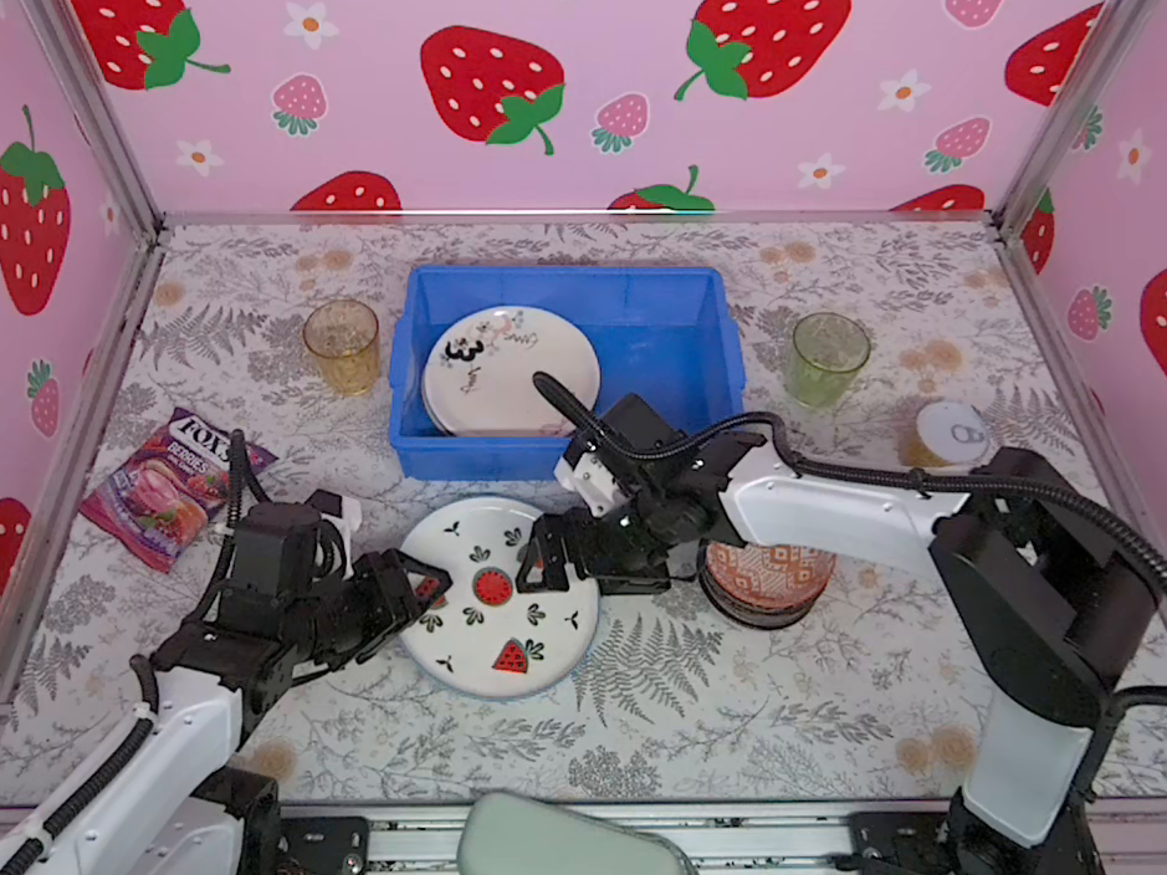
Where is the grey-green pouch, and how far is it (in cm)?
(558, 860), 73.3 cm
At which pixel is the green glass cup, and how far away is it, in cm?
(820, 373), 98.6 cm
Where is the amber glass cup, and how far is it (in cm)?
(346, 351), 97.7 cm
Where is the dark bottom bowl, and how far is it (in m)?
(751, 615), 0.816 m
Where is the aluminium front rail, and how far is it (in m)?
(740, 858), 0.773 m
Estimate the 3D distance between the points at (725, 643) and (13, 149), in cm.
89.9
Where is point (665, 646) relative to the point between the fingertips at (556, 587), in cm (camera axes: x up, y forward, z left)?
-5.8, 0.1, -10.6
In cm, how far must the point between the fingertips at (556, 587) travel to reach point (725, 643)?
17.3
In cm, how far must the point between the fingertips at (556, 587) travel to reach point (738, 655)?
18.7
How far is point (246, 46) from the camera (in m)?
1.08
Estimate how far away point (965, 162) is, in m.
1.22
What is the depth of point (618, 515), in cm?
79.2
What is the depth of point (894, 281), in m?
1.18
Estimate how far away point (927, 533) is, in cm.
51.7
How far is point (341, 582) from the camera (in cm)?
77.5
